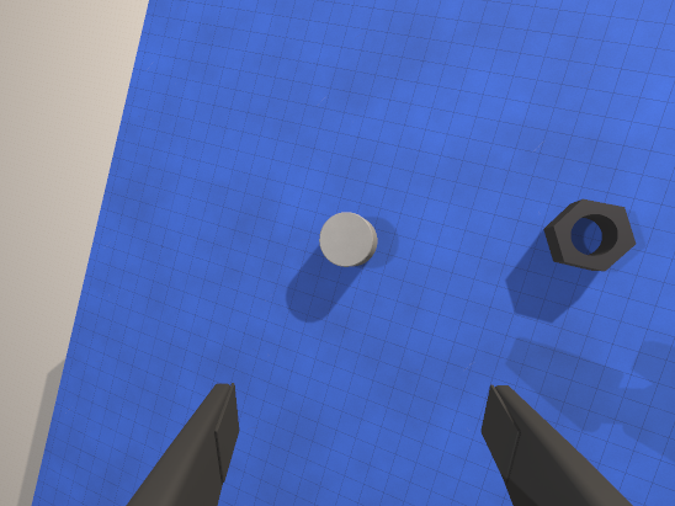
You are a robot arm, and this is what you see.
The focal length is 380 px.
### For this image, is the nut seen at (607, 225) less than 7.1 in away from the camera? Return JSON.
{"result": false}

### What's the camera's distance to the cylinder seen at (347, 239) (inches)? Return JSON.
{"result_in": 9.9}

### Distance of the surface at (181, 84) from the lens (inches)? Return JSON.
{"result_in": 12.2}

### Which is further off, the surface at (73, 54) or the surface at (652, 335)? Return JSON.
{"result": "surface at (73, 54)"}

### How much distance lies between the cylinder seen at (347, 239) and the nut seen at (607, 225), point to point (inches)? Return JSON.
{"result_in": 6.2}

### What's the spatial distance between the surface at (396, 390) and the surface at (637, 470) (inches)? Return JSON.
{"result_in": 6.1}

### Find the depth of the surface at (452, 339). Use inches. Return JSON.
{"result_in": 10.2}

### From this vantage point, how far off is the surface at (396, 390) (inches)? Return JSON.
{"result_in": 10.5}

